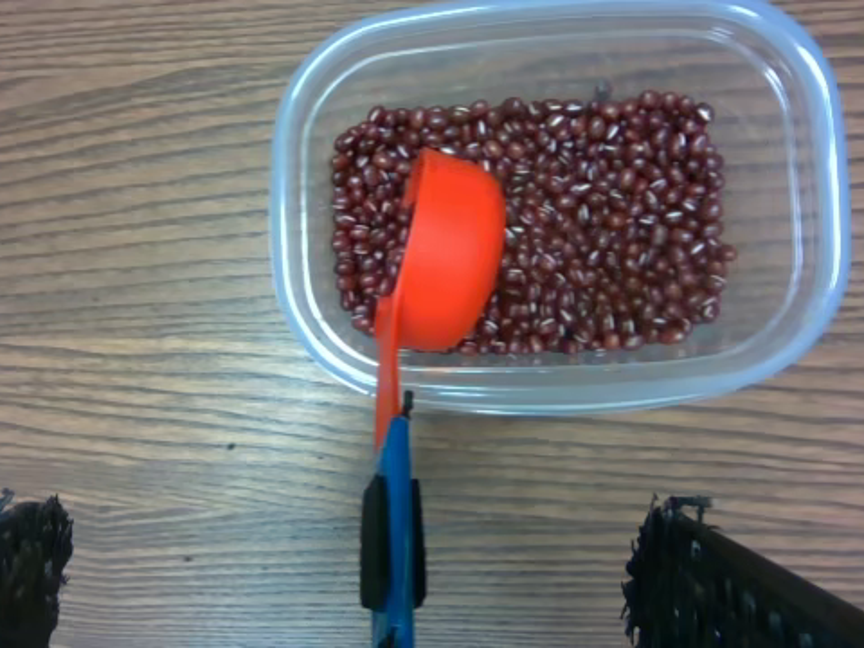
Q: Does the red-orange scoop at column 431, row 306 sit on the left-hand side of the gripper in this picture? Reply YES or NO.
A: NO.
